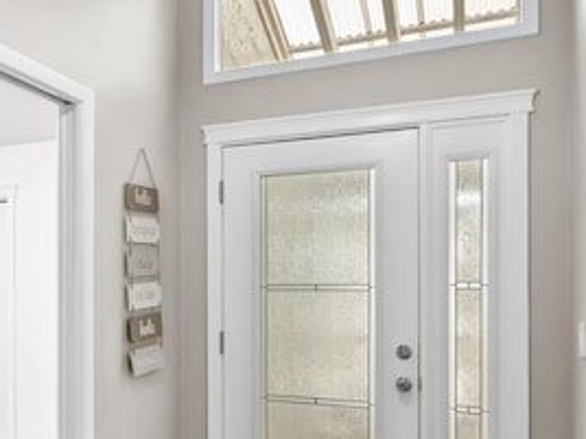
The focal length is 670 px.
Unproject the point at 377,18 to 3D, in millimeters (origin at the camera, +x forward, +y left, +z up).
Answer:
(3297, -351, 893)

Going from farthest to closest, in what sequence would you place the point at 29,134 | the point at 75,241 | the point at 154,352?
the point at 29,134 → the point at 154,352 → the point at 75,241

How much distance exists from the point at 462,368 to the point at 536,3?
1.51m

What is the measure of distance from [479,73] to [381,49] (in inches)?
16.9

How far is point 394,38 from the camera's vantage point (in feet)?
10.6

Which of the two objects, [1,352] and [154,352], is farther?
[1,352]

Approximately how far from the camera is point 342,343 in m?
3.09

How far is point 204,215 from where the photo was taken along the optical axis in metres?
3.28

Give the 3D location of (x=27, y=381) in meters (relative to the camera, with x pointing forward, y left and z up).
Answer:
(4.74, 2.03, -1.23)

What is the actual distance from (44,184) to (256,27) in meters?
2.31

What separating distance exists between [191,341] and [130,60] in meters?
1.34

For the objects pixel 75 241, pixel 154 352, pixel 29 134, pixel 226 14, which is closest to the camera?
pixel 75 241

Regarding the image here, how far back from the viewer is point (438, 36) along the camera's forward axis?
124 inches

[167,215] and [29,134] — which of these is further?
[29,134]

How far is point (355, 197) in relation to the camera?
123 inches

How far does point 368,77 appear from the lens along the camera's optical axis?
319 centimetres

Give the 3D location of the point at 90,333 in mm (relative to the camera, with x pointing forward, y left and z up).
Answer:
(2463, 785, -438)

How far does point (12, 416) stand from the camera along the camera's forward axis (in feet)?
15.5

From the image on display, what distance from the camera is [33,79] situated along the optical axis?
2247mm

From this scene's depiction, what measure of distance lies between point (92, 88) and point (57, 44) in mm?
248

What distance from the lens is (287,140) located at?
3.23m

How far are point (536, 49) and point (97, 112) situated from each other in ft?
5.86

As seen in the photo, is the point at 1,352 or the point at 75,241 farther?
the point at 1,352
